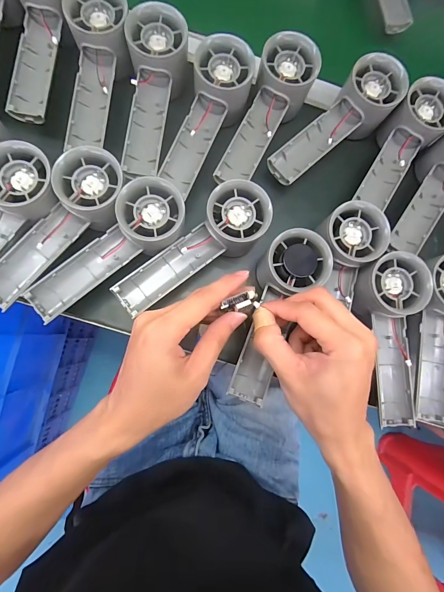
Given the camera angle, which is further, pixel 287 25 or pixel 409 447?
pixel 409 447

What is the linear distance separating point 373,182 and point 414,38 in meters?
0.625

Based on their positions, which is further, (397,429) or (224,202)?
(397,429)

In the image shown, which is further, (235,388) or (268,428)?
(268,428)

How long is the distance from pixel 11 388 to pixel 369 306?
22.75 inches

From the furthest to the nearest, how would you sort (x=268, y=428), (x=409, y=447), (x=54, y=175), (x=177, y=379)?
(x=409, y=447) → (x=268, y=428) → (x=54, y=175) → (x=177, y=379)

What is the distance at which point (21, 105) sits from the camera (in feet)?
0.942

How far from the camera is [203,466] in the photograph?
36.6 cm

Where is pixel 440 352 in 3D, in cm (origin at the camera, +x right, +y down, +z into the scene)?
(21.2, 5.5, 29.3)

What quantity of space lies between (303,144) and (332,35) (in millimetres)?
268

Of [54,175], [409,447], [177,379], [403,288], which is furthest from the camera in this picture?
[409,447]

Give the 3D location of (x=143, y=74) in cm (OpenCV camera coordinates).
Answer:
(-7.8, -21.9, 29.7)

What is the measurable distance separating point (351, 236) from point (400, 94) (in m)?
0.155

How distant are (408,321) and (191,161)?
0.864 feet

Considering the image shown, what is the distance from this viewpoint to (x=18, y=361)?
0.523 metres

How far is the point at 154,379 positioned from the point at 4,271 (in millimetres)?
175

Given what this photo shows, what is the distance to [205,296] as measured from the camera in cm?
22.0

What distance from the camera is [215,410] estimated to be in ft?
1.399

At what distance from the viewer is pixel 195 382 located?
8.77 inches

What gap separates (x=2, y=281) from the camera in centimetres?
26.7

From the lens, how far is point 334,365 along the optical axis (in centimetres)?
20.7

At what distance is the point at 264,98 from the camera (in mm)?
311

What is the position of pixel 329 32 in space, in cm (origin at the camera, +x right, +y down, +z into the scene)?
(15.9, -38.9, 44.4)
